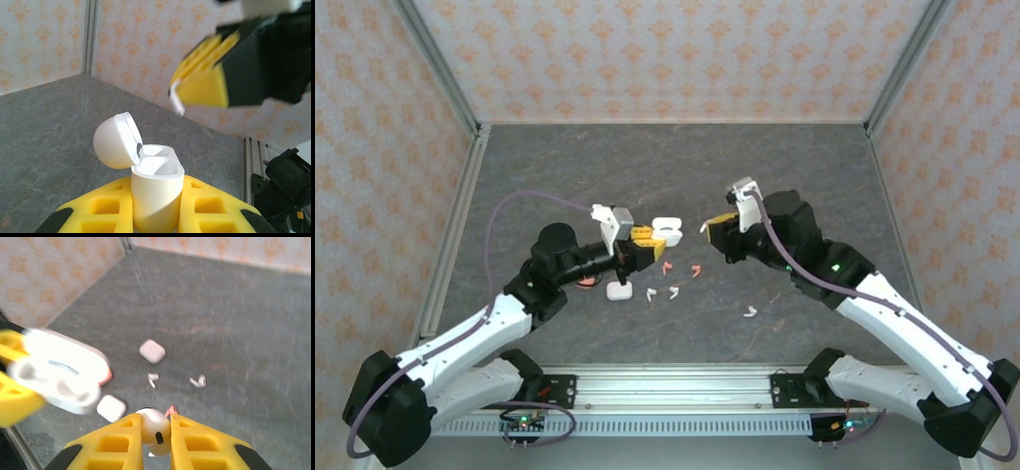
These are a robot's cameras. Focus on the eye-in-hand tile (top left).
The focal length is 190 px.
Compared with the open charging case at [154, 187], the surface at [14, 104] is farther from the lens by 46 cm.
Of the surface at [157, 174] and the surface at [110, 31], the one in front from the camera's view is the surface at [157, 174].
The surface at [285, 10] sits 14 cm from the camera.
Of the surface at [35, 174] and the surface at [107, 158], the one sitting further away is the surface at [35, 174].
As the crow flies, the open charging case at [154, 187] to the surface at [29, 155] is 43 cm.
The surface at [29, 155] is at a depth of 40 cm.
